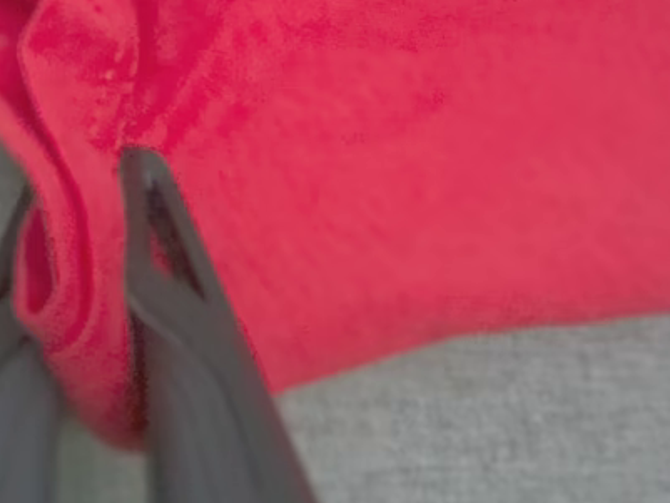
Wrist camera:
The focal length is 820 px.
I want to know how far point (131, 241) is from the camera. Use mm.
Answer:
Roughly 84 millimetres.
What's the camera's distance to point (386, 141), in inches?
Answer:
Around 5.0 inches.
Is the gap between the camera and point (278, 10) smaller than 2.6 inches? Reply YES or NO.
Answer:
NO
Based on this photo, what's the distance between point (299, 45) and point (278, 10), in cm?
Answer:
Somewhere around 0.6 centimetres.
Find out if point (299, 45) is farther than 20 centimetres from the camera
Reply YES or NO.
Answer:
NO
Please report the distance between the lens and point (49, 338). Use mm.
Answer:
Roughly 75 millimetres from the viewpoint.
